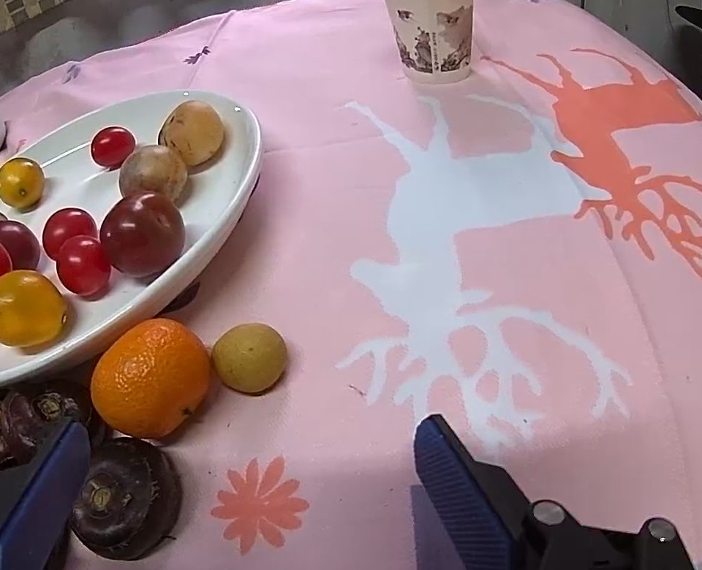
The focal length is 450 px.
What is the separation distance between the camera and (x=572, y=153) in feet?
0.736

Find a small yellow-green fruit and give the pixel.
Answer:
[250,358]

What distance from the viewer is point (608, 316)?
6.31 inches

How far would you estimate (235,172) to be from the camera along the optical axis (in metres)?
0.240

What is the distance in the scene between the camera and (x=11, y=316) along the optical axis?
156mm

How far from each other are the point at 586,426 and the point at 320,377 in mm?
100

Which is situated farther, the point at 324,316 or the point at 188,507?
the point at 324,316

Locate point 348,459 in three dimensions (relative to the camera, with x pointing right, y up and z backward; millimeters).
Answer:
(1, -58, -142)

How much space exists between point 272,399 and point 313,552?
5.9 cm

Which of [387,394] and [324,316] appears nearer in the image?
[387,394]

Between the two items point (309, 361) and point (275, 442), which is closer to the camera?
point (275, 442)

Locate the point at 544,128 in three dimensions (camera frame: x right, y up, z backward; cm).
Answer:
(12.1, 9.3, -24.4)

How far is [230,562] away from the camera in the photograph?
0.121m

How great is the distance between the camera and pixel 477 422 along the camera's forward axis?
0.473 feet

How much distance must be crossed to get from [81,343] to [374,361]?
0.109m

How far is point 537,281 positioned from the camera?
0.580 feet

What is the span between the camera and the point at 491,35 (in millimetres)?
350

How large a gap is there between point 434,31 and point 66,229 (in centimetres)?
26.3
